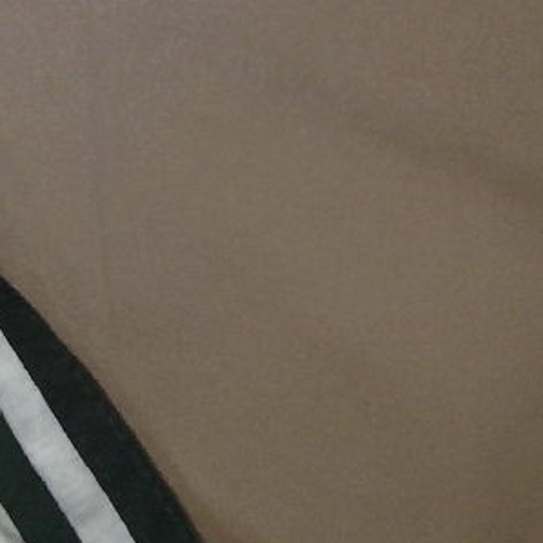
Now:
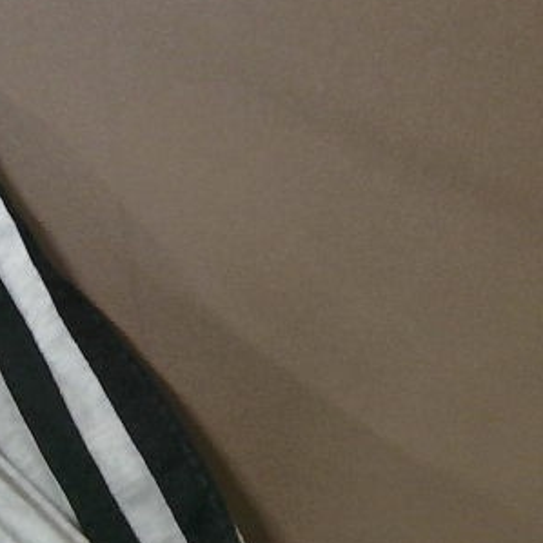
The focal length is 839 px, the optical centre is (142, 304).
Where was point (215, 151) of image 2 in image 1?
[171, 155]
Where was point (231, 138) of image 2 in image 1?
[190, 142]
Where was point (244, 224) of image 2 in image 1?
[197, 239]
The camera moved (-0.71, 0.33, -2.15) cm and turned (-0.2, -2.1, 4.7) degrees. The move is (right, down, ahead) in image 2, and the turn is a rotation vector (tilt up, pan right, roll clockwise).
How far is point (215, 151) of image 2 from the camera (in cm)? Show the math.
Same point in image 1: (171, 155)
Lens distortion: small
Corrected for the turn = (171, 155) rotated by (0.2, 2.1, -4.7) degrees = (189, 149)
Shift in x = 189 - 215 = -26 px
Pixels from centre = 189 - 142 = 47 px
Depth = (focal length * move right - pixels from centre * move ahead) / shift = (839 * (-0.71) - 47 * (-2.15)) / (-26) = (-595.69 - (-101.05)) / (-26) = -494.64 / (-26) = 19.0 cm
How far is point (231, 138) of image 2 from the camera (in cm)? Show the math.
Same point in image 1: (190, 142)
Lens distortion: small
Corrected for the turn = (190, 142) rotated by (0.2, 2.1, -4.7) degrees = (207, 134)
Shift in x = 207 - 231 = -24 px
Pixels from centre = 207 - 142 = 65 px
Depth = (focal length * move right - pixels from centre * move ahead) / shift = (839 * (-0.71) - 65 * (-2.15)) / (-24) = (-595.69 - (-139.75)) / (-24) = -455.94 / (-24) = 19.0 cm
